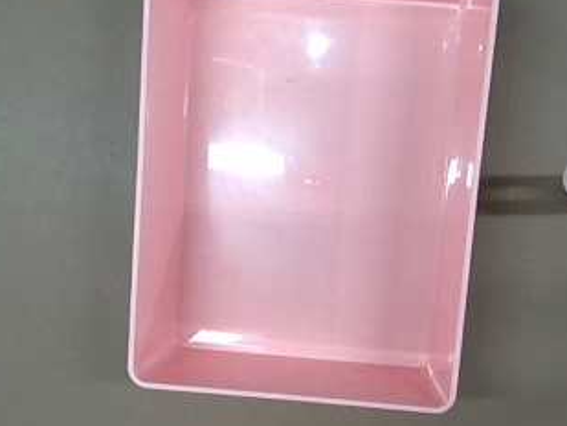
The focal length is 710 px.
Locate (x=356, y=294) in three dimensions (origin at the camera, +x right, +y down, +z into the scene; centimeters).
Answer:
(6.3, 7.0, 60.3)

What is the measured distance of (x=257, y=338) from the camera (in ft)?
2.003

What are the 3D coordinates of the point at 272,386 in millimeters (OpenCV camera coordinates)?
(-8, 131, 525)

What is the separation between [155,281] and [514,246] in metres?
0.297

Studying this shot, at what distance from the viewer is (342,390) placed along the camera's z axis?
522 millimetres

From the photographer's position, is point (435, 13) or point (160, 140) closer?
point (160, 140)

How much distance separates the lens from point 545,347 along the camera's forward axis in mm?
589

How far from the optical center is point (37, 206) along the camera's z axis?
62.8cm

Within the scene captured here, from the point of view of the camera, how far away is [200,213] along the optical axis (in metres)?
0.615

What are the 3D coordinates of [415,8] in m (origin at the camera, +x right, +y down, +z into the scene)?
(0.108, -0.164, 0.601)

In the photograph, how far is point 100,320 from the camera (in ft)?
2.044

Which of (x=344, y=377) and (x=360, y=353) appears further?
(x=360, y=353)

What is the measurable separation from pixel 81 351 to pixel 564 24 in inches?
19.31

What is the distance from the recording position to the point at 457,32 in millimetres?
597

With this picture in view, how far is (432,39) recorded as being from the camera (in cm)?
59.9

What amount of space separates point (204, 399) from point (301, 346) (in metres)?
0.099

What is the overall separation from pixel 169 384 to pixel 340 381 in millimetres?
133

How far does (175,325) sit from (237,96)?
20.0 centimetres

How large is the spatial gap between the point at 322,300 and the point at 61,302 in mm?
229

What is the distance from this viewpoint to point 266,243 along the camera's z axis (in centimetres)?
61.0
